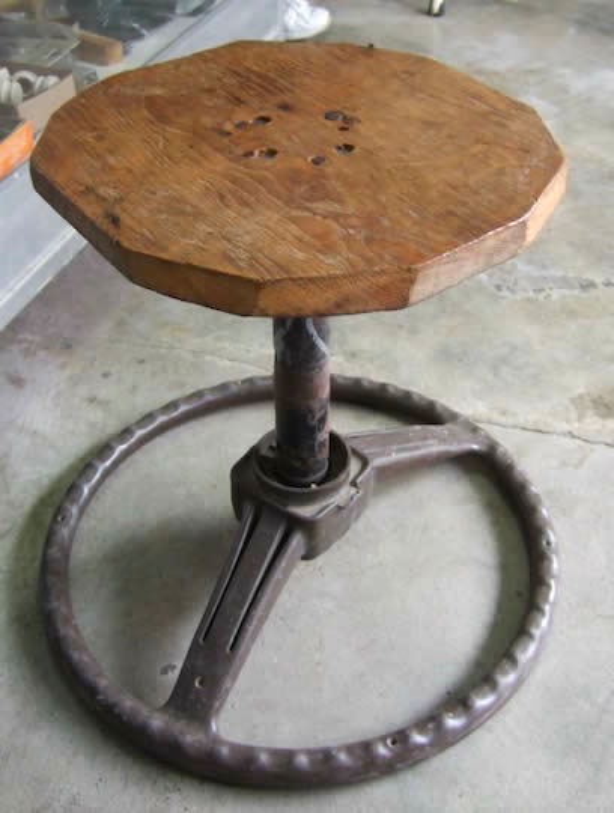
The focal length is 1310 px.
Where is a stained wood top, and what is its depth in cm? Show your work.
Position in the image: (298, 178)
Opposite edges: (32, 173), (560, 182)
Span in pixels = sqrt((560 - 32)^2 + (182 - 173)^2) = 528 px
Actual span: about 37.8 cm
Distance from the camera = focal length * actual span / span in pixels = 1310 * 37.8 / 528 = 93.8 cm
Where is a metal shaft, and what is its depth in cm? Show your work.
Position in the image: (301, 399)
Opposite edges: (301, 319), (303, 485)
Span in pixels = sqrt((303 - 301)^2 + (485 - 319)^2) = 166 px
Actual span: about 13.8 cm
Distance from the camera = focal length * actual span / span in pixels = 1310 * 13.8 / 166 = 108.9 cm
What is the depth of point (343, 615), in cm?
118.9
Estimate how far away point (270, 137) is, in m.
0.99
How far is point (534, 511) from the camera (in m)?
1.25
